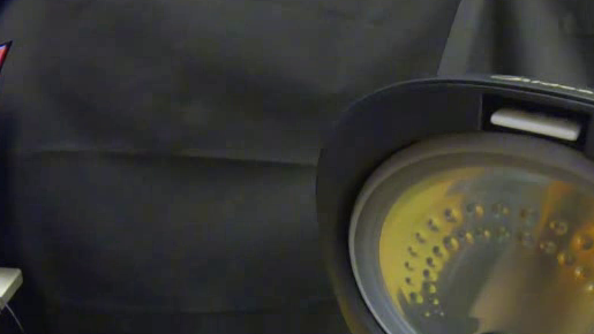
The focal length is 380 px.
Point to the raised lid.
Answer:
(535, 255)

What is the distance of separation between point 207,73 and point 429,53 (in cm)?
54.7

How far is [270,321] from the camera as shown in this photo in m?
1.06

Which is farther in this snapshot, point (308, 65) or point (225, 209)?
point (225, 209)

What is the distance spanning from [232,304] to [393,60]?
900mm

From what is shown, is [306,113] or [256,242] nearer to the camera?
[306,113]

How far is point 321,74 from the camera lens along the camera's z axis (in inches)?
32.96

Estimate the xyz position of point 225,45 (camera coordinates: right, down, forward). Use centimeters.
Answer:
(-22.1, -35.9, 92.8)

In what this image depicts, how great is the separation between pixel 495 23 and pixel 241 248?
3.039ft

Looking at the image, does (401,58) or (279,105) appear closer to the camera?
(401,58)

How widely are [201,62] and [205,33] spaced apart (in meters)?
0.09

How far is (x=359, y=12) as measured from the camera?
2.506 feet

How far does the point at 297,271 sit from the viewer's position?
0.96m

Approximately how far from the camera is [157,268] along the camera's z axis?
94.7 cm

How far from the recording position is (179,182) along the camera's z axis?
0.95 metres

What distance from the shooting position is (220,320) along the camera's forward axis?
1075 mm

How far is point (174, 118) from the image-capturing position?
91.0cm

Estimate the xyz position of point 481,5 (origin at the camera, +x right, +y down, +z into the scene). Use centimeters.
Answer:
(34.5, -42.9, 68.5)
